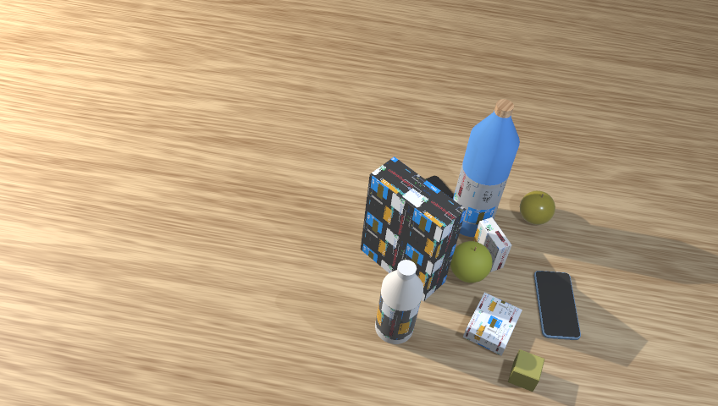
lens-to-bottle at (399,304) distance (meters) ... 1.16
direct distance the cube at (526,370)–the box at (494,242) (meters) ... 0.25
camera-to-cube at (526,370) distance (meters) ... 1.19
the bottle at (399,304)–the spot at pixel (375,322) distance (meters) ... 0.13
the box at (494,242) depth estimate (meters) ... 1.32
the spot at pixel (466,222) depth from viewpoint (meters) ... 1.39
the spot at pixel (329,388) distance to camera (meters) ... 1.19
